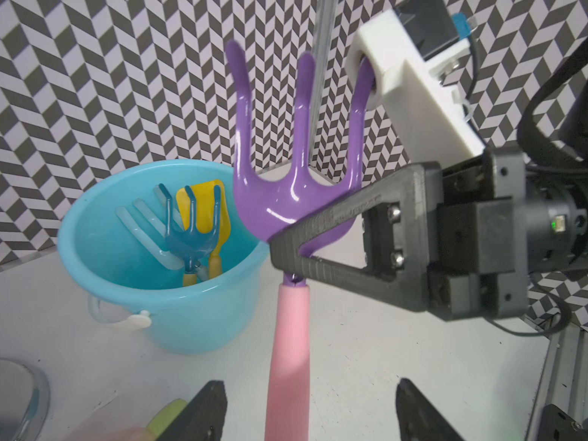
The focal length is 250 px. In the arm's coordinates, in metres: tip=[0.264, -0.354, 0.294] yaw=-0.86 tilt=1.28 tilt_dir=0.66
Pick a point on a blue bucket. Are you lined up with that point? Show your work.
Blue bucket: at (198, 315)
Going straight down, the gripper lands at: (278, 409)
Error right in the image: about -0.080 m
Error up in the image: about 0.114 m
Image right, in the arm's axes = (cos(yaw), sin(yaw)) = (cos(-0.86), sin(-0.86)) = (0.652, -0.758)
Image up, in the arm's axes = (-sin(yaw), cos(yaw)) = (0.758, 0.652)
Move = error right * image right + error up * image up = -0.080 * (0.652, -0.758) + 0.114 * (0.758, 0.652) = (0.034, 0.135) m
Goal = tip + move = (0.264, -0.354) + (0.034, 0.135) = (0.298, -0.219) m
Distance to move = sqrt(0.034^2 + 0.135^2) = 0.139 m
Lined up (within 0.02 m)? 0.139 >= 0.02, so no
